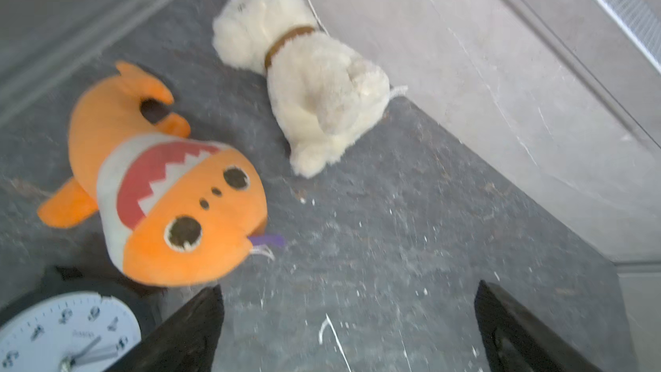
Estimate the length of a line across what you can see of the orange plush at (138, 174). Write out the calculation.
Real size ≈ 16.7 cm
Endpoints: (69, 130), (251, 247)
Apparent size = √((251 − 69)² + (247 − 130)²) = 216 px
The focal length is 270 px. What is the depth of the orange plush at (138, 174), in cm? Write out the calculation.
Distance from the camera = focal length × real size / apparent size = 270 × 16.7 / 216 = 20.9 cm
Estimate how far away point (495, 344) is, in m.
0.083
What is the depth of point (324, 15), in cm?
44.7
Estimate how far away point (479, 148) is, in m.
0.553
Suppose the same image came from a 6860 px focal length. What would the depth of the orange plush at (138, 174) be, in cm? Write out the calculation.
Distance from the camera = focal length × real size / apparent size = 6860 × 16.7 / 216 = 530.4 cm
